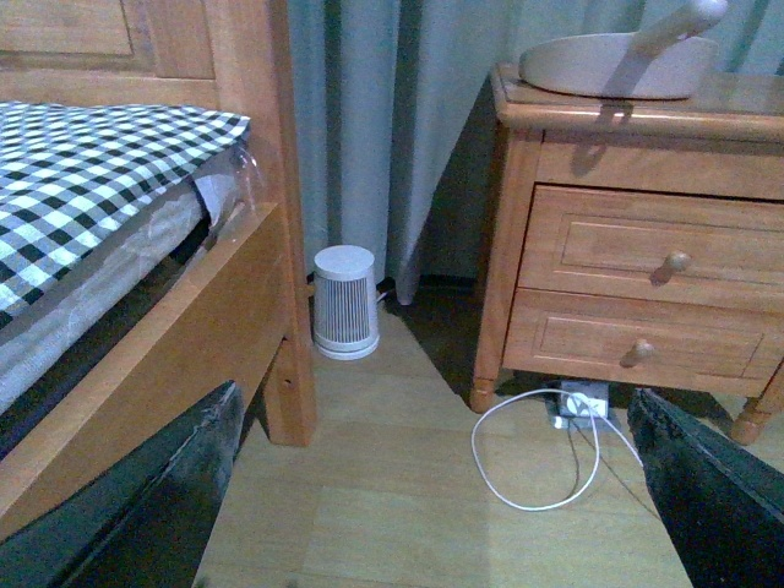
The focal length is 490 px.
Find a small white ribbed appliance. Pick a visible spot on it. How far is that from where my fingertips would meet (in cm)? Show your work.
Where the fingertips would meet: at (433, 403), depth ≈ 10.2 cm
Small white ribbed appliance: at (347, 317), depth ≈ 89.6 cm
Forward = object depth - fingertip depth = 89.6 - 10.2 = 79.4 cm
Right of the fingertips ≈ -8.9 cm
Down from the fingertips ≈ 1.1 cm
Straight-line distance = sqrt(forward^2 + right^2 + down^2) = sqrt(79.4^2 + (-8.9)^2 + 1.1^2) = 79.9 cm
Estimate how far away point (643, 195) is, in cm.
58.7
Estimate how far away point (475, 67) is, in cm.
85.2
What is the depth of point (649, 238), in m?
0.615
